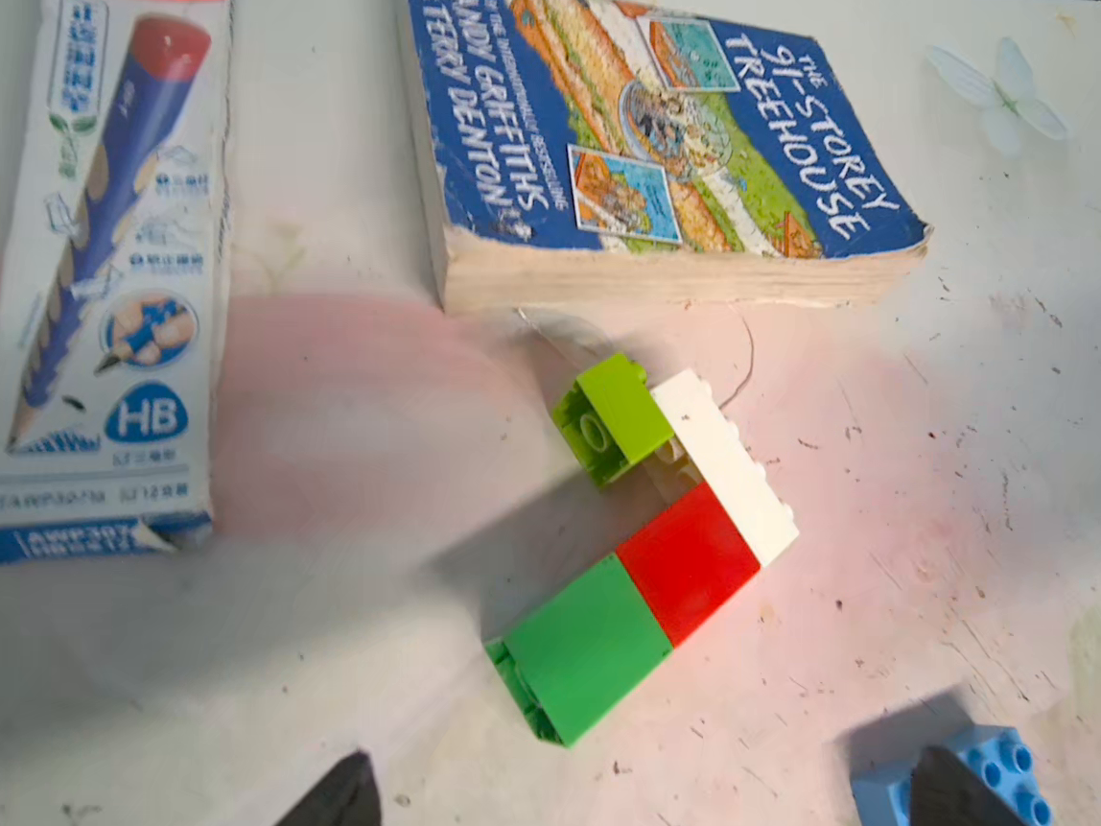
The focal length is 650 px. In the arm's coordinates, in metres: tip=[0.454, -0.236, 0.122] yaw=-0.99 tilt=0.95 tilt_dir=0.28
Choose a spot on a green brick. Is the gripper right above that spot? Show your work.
Green brick: pixel (591, 642)
Where the gripper would land: (497, 731)
Gap right in the picture: about 0.018 m
Gap up in the picture: about 0.022 m
Picture right, in the arm's axes = (cos(yaw), sin(yaw)) = (cos(-0.99), sin(-0.99)) = (0.549, -0.836)
Picture up, in the arm's axes = (-sin(yaw), cos(yaw)) = (0.836, 0.549)
Move = gap right * picture right + gap up * picture up = 0.018 * (0.549, -0.836) + 0.022 * (0.836, 0.549) = (0.028, -0.003) m
Goal = tip + move = (0.454, -0.236) + (0.028, -0.003) = (0.482, -0.239) m
Distance to move = sqrt(0.028^2 + (-0.003)^2) = 0.028 m
Lined up (within 0.02 m)? 0.028 >= 0.02, so no
